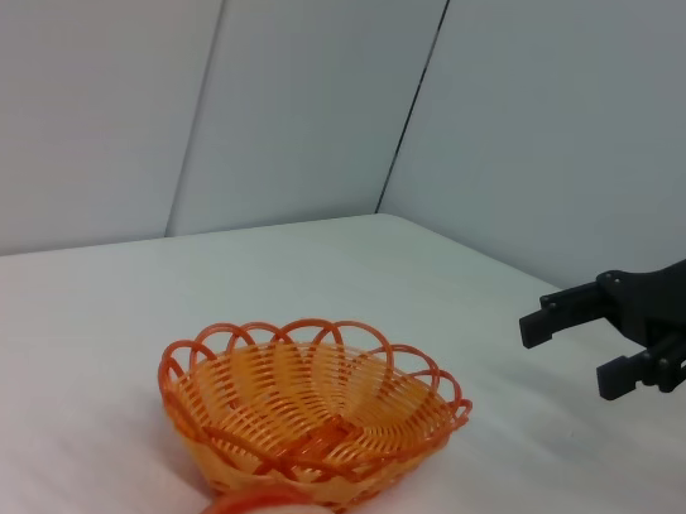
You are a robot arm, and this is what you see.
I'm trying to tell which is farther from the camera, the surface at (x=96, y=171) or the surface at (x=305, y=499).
The surface at (x=96, y=171).

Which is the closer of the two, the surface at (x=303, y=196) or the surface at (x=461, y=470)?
The surface at (x=461, y=470).

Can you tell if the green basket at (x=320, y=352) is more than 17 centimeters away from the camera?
Not in frame.

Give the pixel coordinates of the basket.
(x=312, y=413)

